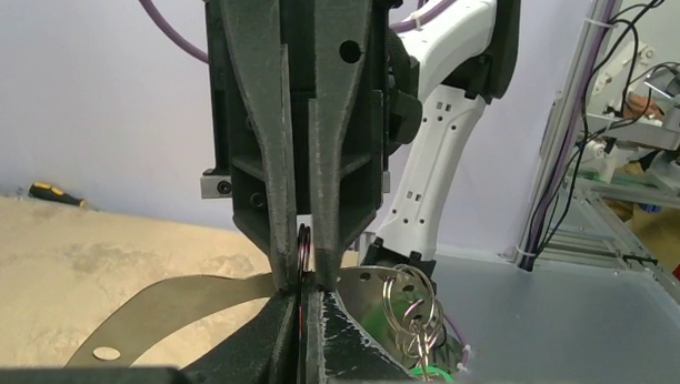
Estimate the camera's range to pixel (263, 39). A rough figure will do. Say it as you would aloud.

One hundred sixty-four millimetres

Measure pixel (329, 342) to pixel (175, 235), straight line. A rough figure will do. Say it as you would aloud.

Seven hundred seventy-six millimetres

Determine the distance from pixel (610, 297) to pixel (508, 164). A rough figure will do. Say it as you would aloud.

Two hundred eighty-three millimetres

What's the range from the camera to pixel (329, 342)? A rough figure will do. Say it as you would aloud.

Ninety-three millimetres

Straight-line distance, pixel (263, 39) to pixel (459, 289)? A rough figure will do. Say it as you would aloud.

Six hundred seventy-eight millimetres

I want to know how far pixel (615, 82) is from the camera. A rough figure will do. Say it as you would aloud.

Seven hundred seventy-four millimetres

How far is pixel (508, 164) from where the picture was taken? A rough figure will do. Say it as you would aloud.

Eight hundred twenty-six millimetres

